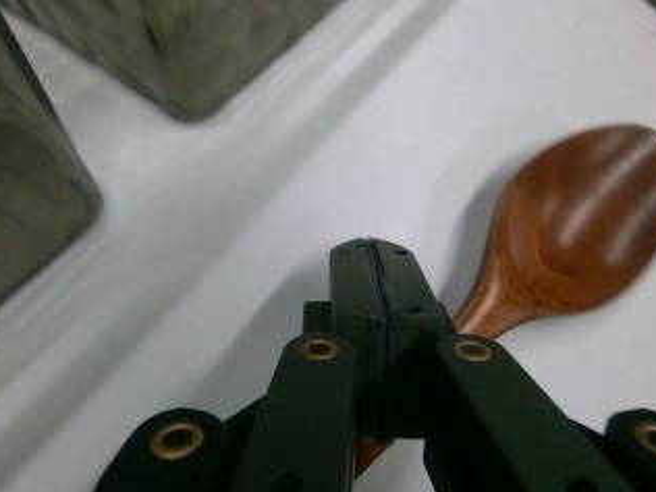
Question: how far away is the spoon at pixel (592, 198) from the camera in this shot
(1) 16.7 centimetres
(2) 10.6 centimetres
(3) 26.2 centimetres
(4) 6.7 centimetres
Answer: 2

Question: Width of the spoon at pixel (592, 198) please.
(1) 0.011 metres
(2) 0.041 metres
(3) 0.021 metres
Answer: 2

